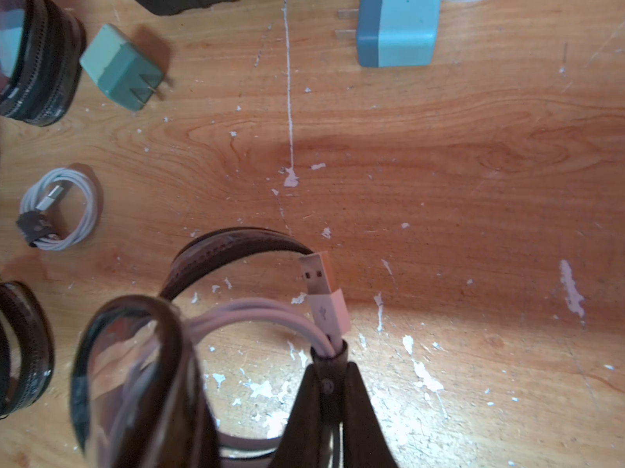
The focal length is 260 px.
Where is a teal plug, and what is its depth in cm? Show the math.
Pixel: (126, 75)
Edge pixels: (100, 89), (138, 50)
Apparent span = sqrt((138 - 100)^2 + (89 - 50)^2) = 54 px
Actual span: about 4.0 cm
Distance = focal length * actual span / apparent span = 260 * 4.0 / 54 = 19.3 cm
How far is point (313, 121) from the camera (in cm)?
18.2
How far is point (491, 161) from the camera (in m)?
0.155
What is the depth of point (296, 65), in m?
0.189
